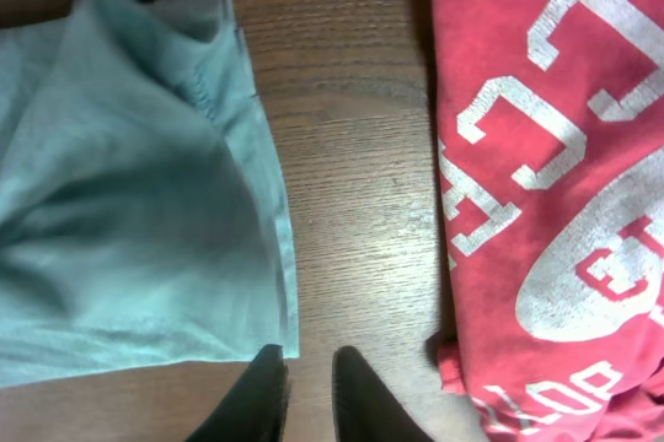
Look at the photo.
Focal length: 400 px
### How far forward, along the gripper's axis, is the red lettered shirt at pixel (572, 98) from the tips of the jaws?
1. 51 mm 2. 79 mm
2

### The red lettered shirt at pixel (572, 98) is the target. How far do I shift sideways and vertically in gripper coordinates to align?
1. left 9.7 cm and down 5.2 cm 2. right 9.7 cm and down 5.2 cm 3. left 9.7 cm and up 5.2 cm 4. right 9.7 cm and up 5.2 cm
4

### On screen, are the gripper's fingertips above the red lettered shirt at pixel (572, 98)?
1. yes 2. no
2

